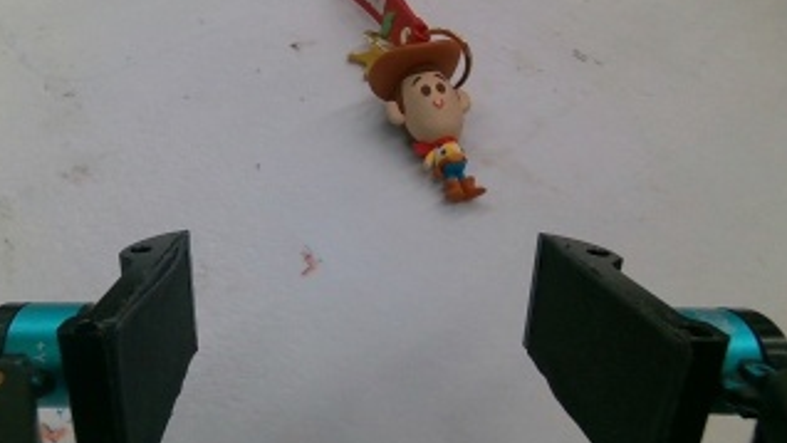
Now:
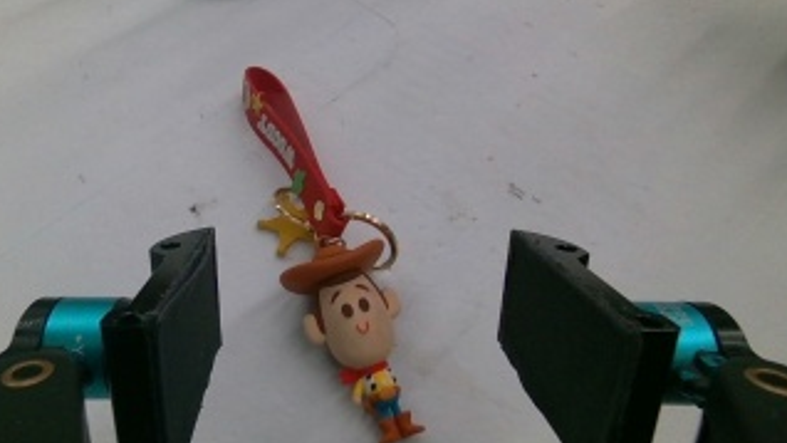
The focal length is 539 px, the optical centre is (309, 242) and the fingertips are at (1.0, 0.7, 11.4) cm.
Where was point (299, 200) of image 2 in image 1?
[386, 40]
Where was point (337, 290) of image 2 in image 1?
[418, 77]
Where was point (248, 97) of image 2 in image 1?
out of view
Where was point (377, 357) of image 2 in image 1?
[449, 131]
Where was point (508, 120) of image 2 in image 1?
[576, 9]
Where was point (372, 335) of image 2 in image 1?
[446, 110]
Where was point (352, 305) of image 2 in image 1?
[430, 87]
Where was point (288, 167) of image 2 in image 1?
[378, 14]
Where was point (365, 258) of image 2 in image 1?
[443, 56]
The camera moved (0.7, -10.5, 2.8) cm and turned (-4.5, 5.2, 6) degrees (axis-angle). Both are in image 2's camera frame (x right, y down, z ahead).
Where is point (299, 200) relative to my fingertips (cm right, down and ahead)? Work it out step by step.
Match in image 1: (386, 40)
Lens distortion: small
Corrected for the turn = (386, 40) rotated by (4.5, -5.2, -6) degrees = (314, -13)
Disparity in y = -13 − 200 = -213 px
Pixels from centre = -13 − 242 = -255 px
Depth = (focal length × move down − pixels from centre × move ahead) / disparity = (539 × (-10.5) − (-255) × 2.8) / (-213) = (-5659.5 − (-714)) / (-213) = -4945.5 / (-213) = 23.2 cm
Right of the camera = (x − centre x) × depth / focal length = (299 − 309) × 23.2 / 539 = -0.4 cm
Down from the camera = (y − centre y) × depth / focal length = (200 − 242) × 23.2 / 539 = -1.8 cm
From the fingertips = (right, down, depth) − fingertips = (-0.4, -1.8, 23.2) − (1.0, 0.7, 11.4) = (-1.4, -2.5, 11.8) cm
Between the fingers? no
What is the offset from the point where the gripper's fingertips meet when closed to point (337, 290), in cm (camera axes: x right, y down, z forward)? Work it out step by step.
Match in image 1: (418, 77)
Lens distortion: small
Corrected for the turn = (418, 77) rotated by (4.5, -5.2, -6) degrees = (350, 24)
Disparity in y = 24 − 290 = -266 px
Pixels from centre = 24 − 242 = -218 px
Depth = (focal length × move down − pixels from centre × move ahead) / disparity = (539 × (-10.5) − (-218) × 2.8) / (-266) = (-5659.5 − (-610.4)) / (-266) = -5049.1 / (-266) = 19.0 cm
Right of the camera = (x − centre x) × depth / focal length = (337 − 309) × 19.0 / 539 = 1.0 cm
Down from the camera = (y − centre y) × depth / focal length = (290 − 242) × 19.0 / 539 = 1.7 cm
From the fingertips = (right, down, depth) − fingertips = (1.0, 1.7, 19.0) − (1.0, 0.7, 11.4) = (0.0, 1.0, 7.6) cm
Between the fingers? no
